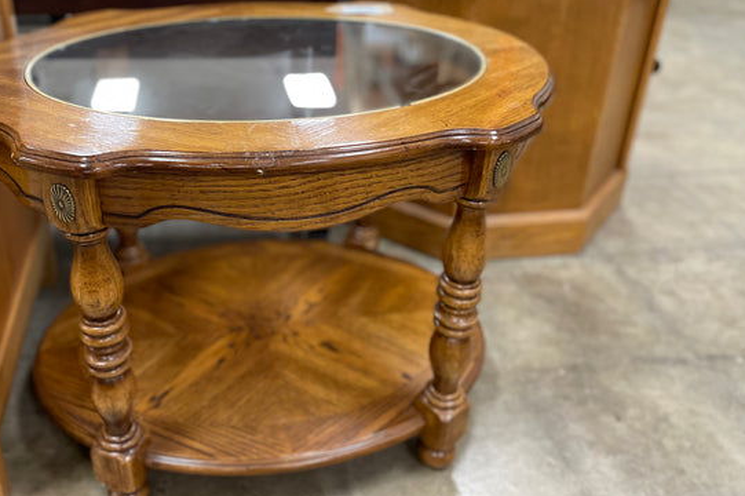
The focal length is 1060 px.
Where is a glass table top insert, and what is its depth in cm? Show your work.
Pixel: (256, 70)
Endpoints: (25, 75), (484, 62)
Apparent size = sqrt((484 - 25)^2 + (75 - 62)^2) = 459 px
True size: about 54.1 cm
Depth = focal length * true size / apparent size = 1060 * 54.1 / 459 = 124.9 cm
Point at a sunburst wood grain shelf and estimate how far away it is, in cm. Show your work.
Pixel: (262, 356)
Endpoints: (35, 380), (481, 339)
Apparent size = sqrt((481 - 35)^2 + (380 - 339)^2) = 448 px
True size: about 56.8 cm
Depth = focal length * true size / apparent size = 1060 * 56.8 / 448 = 134.4 cm
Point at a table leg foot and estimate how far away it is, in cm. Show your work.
Pixel: (452, 336)
Endpoints: (435, 466), (471, 201)
Apparent size = sqrt((471 - 435)^2 + (466 - 201)^2) = 267 px
True size: about 29.7 cm
Depth = focal length * true size / apparent size = 1060 * 29.7 / 267 = 117.9 cm
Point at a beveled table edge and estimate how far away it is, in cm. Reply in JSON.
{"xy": [243, 143], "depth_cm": 100.9}
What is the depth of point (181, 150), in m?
0.999
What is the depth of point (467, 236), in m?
1.133
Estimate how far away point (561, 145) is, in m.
1.641
